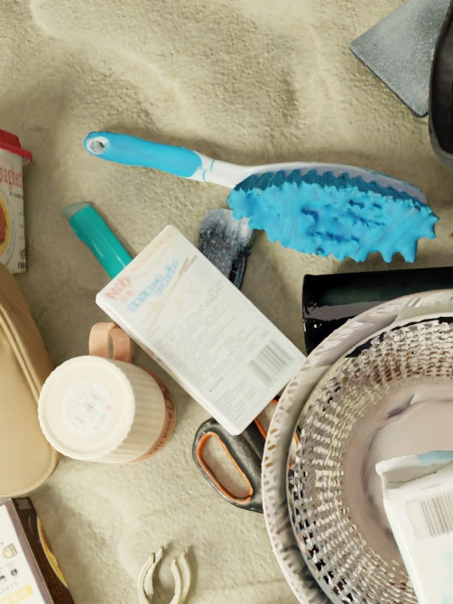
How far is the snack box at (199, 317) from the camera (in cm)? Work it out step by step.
Opposite edges: (129, 262), (271, 400)
Real size ~ 15.8 cm
Apparent size = sqrt((271 - 129)**2 + (400 - 262)**2) = 198 px
Focal length ~ 830 px
Distance = focal length * real size / apparent size = 830 * 15.8 / 198 = 66.2 cm
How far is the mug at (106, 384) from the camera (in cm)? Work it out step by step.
Opposite edges: (106, 322), (106, 463)
Real size ~ 11.4 cm
Apparent size = 463 - 322 = 141 px
Distance = focal length * real size / apparent size = 830 * 11.4 / 141 = 67.1 cm
